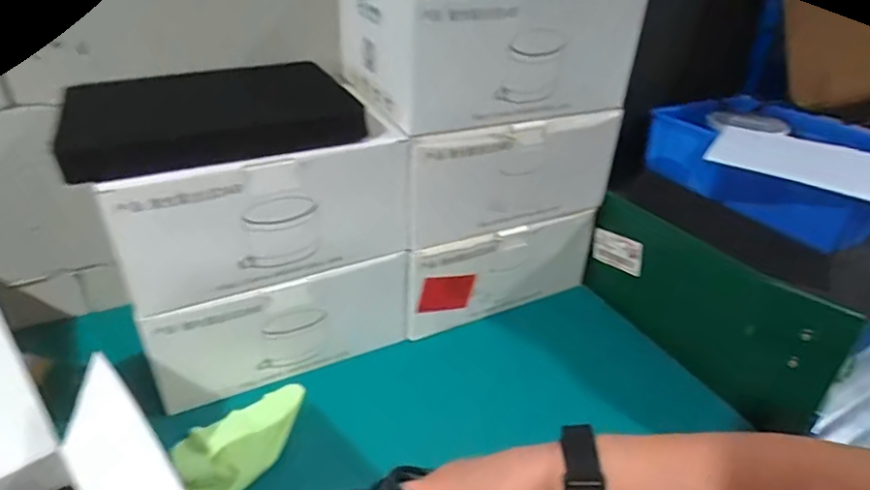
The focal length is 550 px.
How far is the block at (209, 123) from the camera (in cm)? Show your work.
Endpoints: (53, 151), (364, 107)
True size ≈ 30.8 cm
Size in the image = √((364 − 53)² + (151 − 107)²) = 314 px
Depth = focal length × true size / size in the image = 550 × 30.8 / 314 = 53.9 cm
